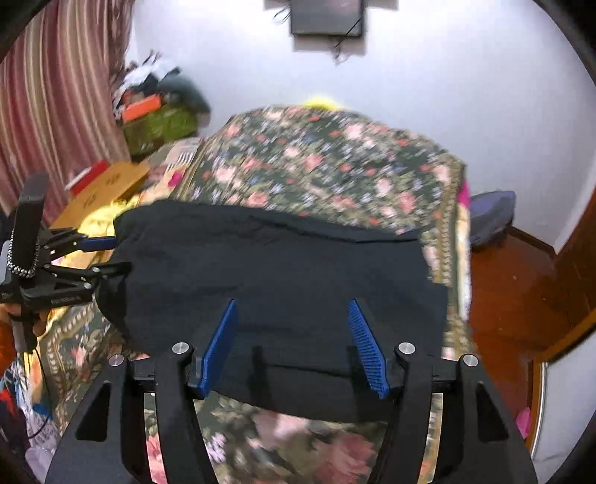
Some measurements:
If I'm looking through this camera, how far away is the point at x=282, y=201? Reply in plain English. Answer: It's 366 mm away.
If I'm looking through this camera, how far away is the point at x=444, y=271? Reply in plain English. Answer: It's 378 mm away.
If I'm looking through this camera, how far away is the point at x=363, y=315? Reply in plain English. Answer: It's 94 mm away.
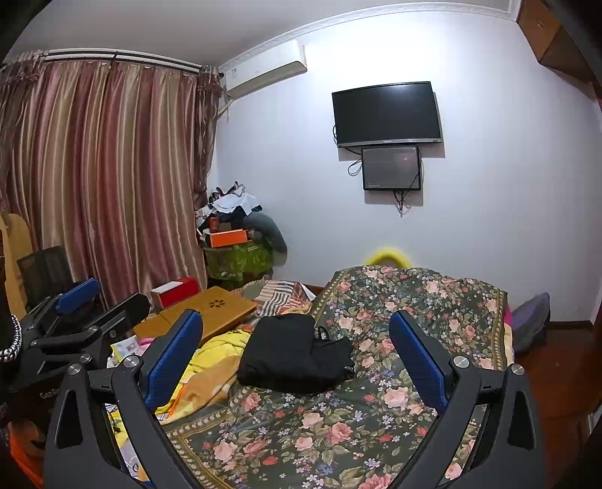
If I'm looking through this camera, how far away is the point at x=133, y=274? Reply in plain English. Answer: It's 1425 mm away.
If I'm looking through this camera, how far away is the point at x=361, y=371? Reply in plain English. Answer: It's 476 mm away.
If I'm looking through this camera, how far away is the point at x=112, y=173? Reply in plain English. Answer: It's 1248 mm away.
